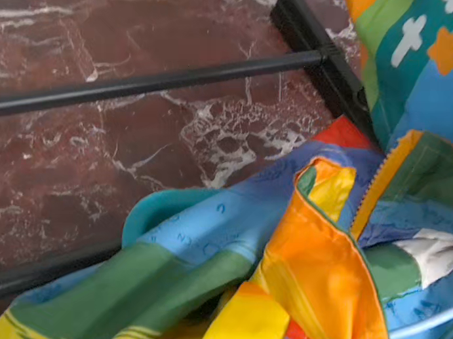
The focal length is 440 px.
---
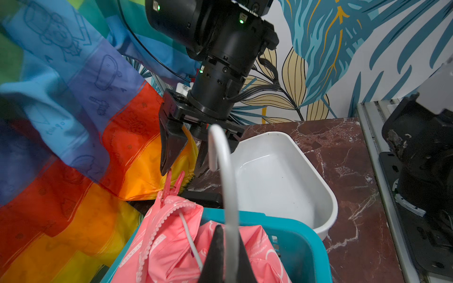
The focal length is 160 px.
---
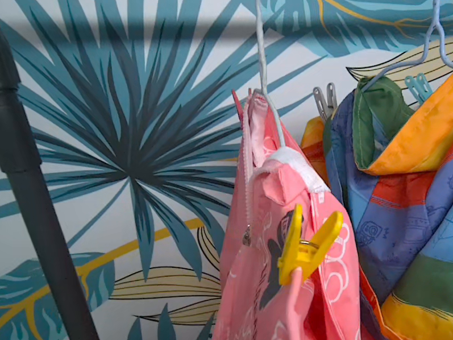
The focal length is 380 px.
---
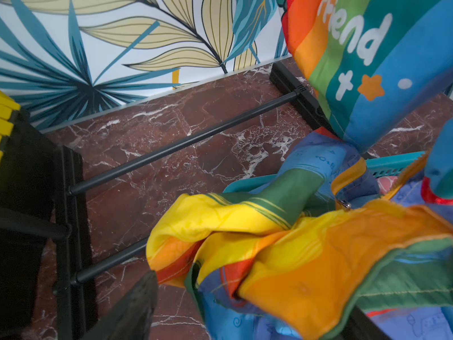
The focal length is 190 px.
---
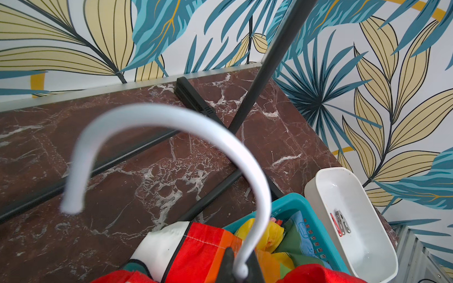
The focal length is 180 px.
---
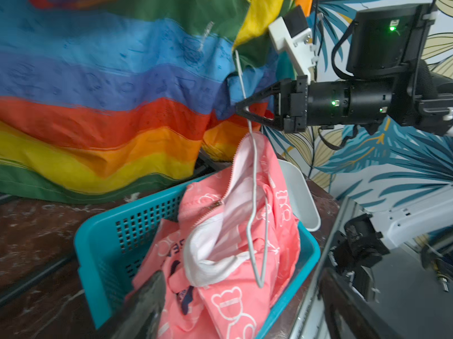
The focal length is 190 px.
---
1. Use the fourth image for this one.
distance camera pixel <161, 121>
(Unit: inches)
approximately 19.3 inches
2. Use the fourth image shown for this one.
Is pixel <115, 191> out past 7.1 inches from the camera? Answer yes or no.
yes
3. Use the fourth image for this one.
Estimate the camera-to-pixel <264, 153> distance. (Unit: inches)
approximately 16.8 inches
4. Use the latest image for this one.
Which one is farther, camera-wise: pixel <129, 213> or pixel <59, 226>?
pixel <59, 226>
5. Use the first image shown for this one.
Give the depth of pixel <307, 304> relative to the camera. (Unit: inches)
approximately 7.1 inches
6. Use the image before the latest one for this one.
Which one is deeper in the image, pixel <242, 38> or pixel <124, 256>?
pixel <242, 38>
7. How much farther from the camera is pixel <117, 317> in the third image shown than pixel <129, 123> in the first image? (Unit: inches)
7.5 inches
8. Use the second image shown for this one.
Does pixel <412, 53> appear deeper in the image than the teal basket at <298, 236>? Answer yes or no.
yes
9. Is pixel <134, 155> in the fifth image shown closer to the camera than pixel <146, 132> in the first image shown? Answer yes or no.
yes
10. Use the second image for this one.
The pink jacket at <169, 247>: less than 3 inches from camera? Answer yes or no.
no
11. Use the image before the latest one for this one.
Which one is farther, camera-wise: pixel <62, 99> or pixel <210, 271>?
pixel <62, 99>
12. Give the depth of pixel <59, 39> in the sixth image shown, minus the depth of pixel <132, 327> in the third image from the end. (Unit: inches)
6.2 inches
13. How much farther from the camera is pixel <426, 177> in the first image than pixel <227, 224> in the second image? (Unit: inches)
7.1 inches
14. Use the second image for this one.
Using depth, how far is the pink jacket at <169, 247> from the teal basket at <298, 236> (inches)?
approximately 5.2 inches
